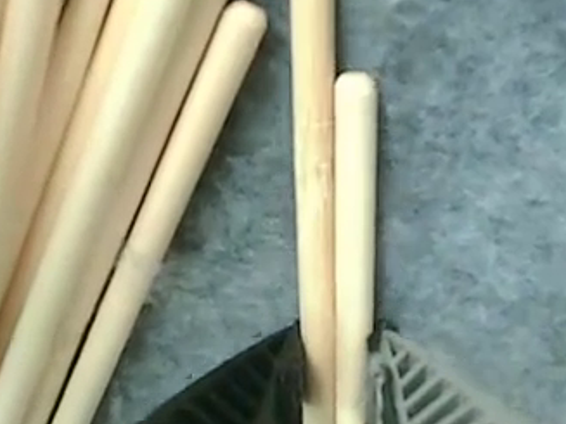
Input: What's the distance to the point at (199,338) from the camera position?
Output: 123 millimetres
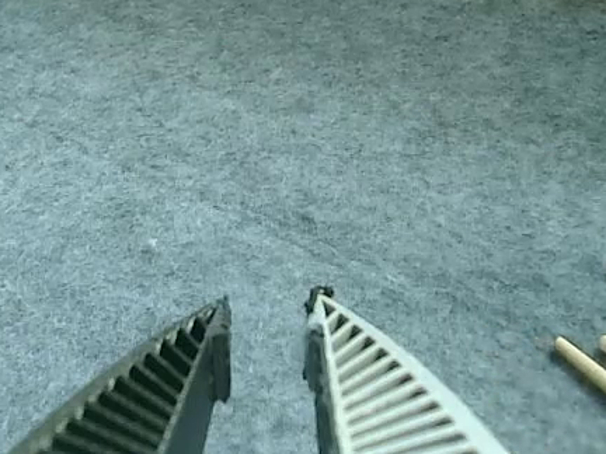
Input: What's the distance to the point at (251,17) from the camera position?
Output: 333 millimetres
